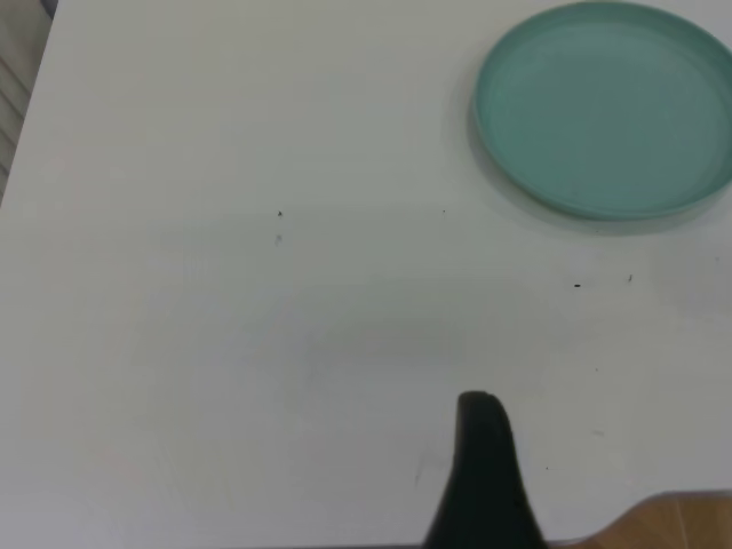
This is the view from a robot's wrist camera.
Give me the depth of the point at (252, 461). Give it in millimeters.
Depth: 423 millimeters.
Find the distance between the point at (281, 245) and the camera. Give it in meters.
That's 0.492 meters.
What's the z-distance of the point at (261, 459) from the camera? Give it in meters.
0.424 meters, roughly.
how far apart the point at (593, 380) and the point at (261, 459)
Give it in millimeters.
That's roughly 208 millimeters.
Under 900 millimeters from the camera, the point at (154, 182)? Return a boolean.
True
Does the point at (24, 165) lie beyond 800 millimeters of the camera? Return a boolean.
False
